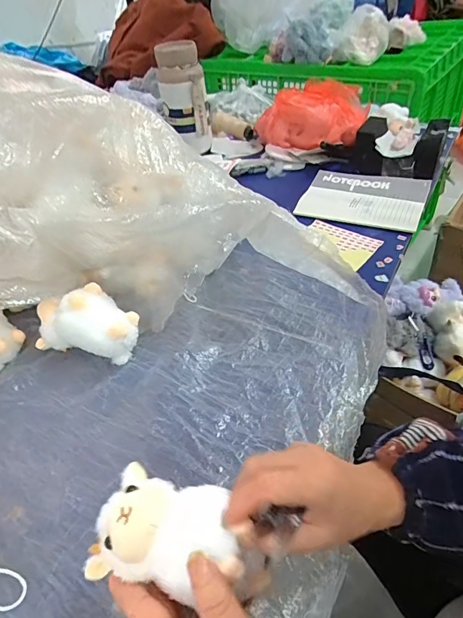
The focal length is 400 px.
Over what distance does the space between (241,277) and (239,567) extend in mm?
368

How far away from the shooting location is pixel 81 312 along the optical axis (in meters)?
0.431

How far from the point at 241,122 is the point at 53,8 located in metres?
1.978

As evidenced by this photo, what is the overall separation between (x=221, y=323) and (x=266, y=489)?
0.880 ft

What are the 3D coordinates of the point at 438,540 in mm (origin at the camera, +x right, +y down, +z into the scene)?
(147, 164, 270)

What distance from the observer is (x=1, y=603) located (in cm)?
30.1

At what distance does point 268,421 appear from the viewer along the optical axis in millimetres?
392

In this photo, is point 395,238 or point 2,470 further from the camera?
point 395,238

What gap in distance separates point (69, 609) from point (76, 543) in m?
0.046

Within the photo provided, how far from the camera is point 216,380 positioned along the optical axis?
43.7 centimetres

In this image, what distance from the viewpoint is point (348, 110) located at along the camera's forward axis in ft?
2.608

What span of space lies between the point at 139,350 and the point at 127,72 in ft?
3.382

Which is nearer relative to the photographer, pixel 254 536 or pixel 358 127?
pixel 254 536

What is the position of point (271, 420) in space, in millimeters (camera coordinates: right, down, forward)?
(41, 111, 392)

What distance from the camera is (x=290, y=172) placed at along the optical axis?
804 millimetres

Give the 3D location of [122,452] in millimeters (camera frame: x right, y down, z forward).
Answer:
(-103, 137, 381)

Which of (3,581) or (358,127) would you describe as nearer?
(3,581)

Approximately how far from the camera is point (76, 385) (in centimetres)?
45.5

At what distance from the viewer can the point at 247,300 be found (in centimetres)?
51.4

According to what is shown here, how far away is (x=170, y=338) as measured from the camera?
48.1 centimetres

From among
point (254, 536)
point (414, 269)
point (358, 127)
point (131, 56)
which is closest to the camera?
point (254, 536)

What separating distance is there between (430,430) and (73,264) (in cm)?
41.1

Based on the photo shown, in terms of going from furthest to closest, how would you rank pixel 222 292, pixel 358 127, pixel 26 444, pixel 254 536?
1. pixel 358 127
2. pixel 222 292
3. pixel 26 444
4. pixel 254 536
